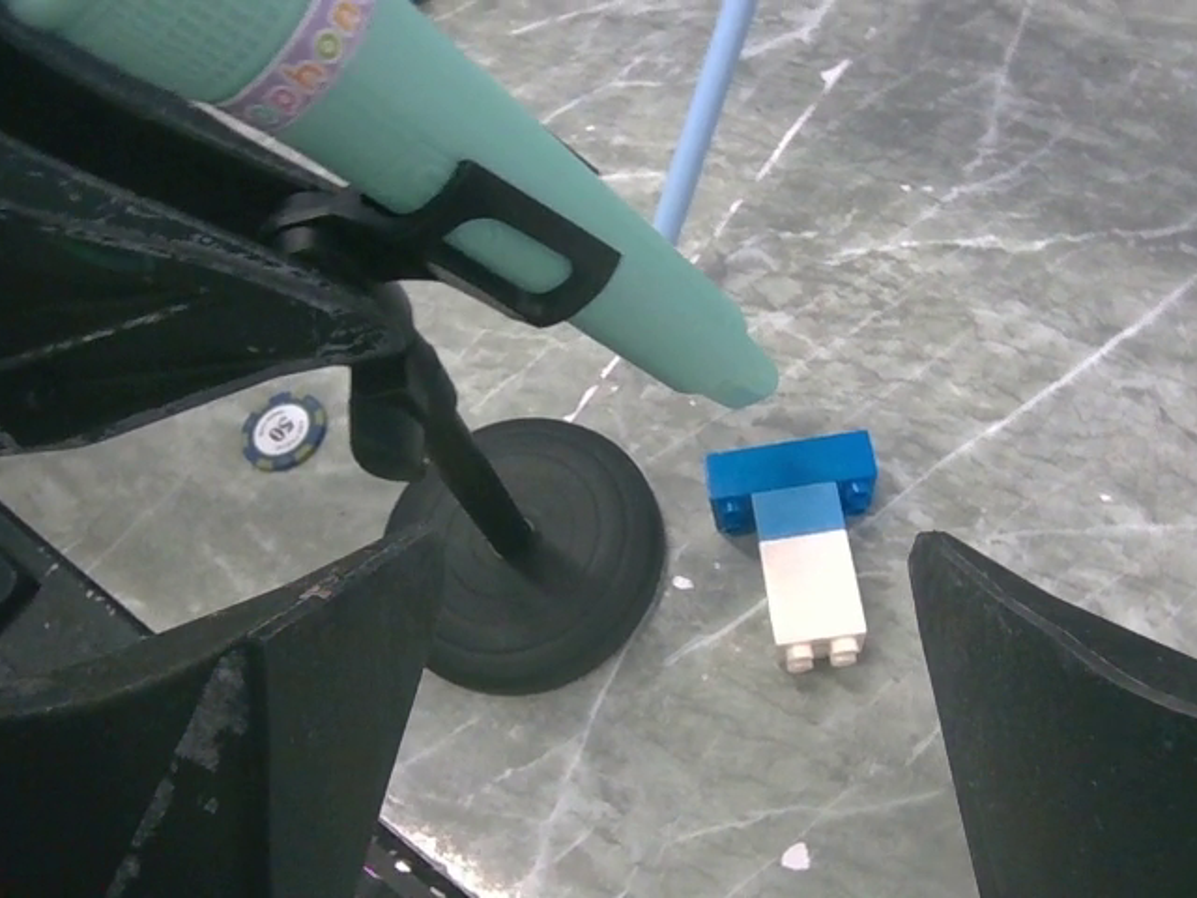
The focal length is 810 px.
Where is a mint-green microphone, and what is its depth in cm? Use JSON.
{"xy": [339, 73], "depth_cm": 13.2}
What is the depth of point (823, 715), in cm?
29.7
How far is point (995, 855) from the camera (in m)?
0.11
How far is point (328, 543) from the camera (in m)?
0.35
